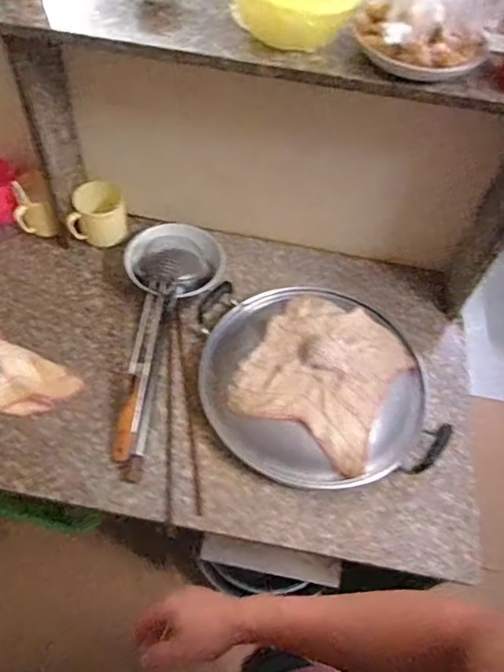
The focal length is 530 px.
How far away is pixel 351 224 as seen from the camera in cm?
108.7

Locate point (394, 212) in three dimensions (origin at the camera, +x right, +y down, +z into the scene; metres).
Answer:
(0.267, -0.232, 1.031)

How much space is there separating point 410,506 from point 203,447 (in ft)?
1.141

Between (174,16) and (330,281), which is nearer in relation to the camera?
(174,16)

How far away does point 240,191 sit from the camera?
109.5cm

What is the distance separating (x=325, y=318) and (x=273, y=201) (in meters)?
0.308

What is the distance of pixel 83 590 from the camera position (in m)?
1.557

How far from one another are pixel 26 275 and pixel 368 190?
2.235 ft

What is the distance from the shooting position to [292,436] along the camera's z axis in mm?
836

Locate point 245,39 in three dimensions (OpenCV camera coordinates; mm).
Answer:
(-10, -390, 720)

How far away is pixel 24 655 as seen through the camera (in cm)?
149.6

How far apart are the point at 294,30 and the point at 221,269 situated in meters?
0.449

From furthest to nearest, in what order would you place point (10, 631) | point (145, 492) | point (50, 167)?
point (10, 631) > point (50, 167) > point (145, 492)

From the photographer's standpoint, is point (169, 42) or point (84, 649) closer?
point (169, 42)

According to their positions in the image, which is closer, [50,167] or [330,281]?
[50,167]

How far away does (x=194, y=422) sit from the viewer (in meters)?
0.905

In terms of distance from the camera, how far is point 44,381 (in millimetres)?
895

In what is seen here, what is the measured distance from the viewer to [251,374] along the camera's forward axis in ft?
2.843

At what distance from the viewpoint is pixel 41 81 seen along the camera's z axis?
0.830 meters

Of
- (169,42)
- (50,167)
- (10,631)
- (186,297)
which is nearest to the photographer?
(169,42)

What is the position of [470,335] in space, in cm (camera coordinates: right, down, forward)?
(78.6, 0.0, 196.4)

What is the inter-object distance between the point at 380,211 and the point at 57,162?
0.603 m

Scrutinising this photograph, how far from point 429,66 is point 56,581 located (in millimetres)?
1590
